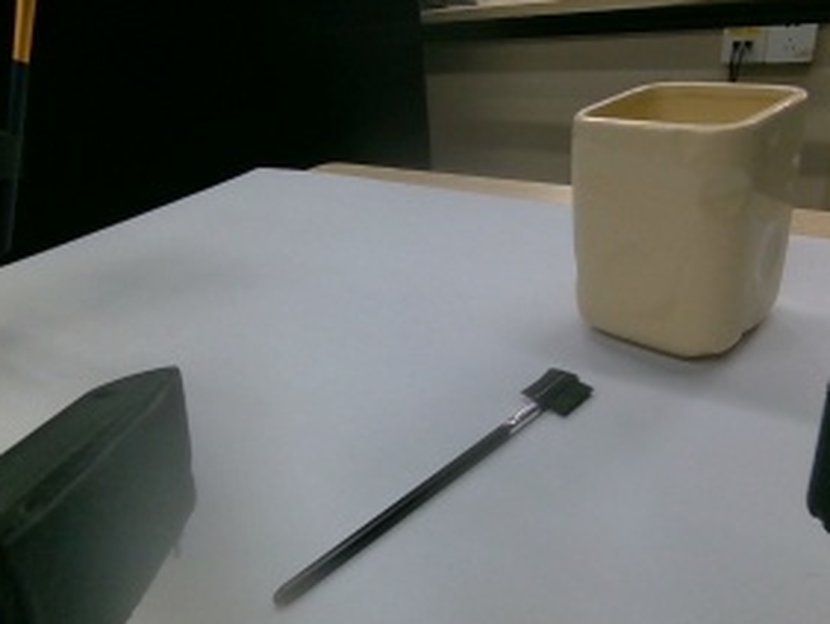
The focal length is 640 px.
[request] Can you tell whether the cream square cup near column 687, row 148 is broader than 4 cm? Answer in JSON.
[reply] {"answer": true}
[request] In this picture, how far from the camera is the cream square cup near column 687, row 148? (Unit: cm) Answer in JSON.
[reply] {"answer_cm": 25.0}
